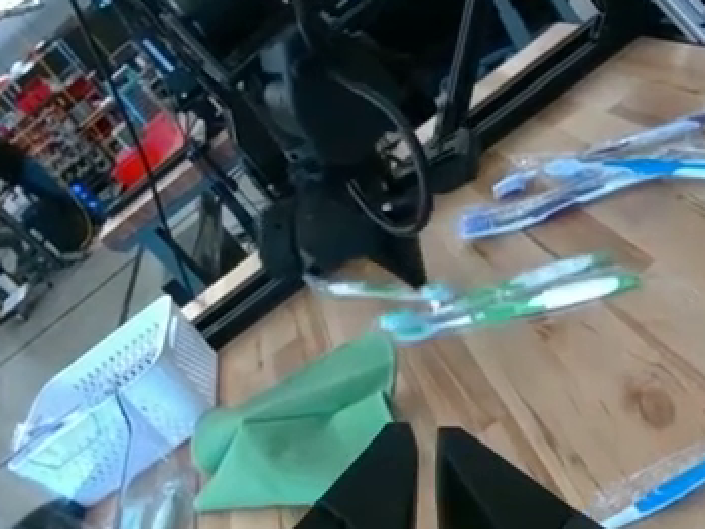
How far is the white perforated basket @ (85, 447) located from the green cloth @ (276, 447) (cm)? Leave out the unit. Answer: 23
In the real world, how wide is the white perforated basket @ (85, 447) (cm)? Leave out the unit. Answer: 21
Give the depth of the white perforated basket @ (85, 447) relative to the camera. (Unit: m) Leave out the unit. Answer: 0.59
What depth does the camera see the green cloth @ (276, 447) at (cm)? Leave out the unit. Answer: 48
